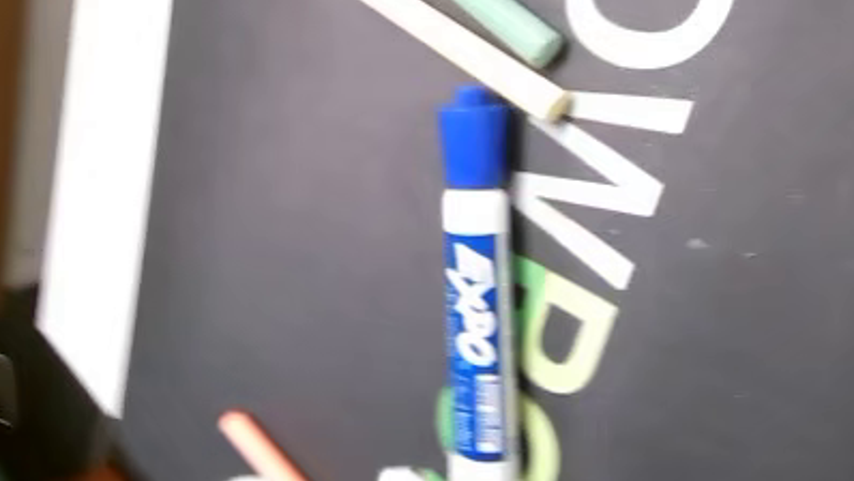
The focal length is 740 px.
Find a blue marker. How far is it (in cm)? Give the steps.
Position in the image: (475, 123)
Endpoints: (447, 304), (511, 303)
Size in pixels = sqrt((511 - 447)^2 + (304 - 303)^2) = 64 px
Physical size: about 1.7 cm
Depth = focal length * physical size / size in pixels = 740 * 1.7 / 64 = 19.7 cm
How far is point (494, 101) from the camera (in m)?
0.207
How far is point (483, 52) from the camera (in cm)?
20.3
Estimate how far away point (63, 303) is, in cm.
42.4
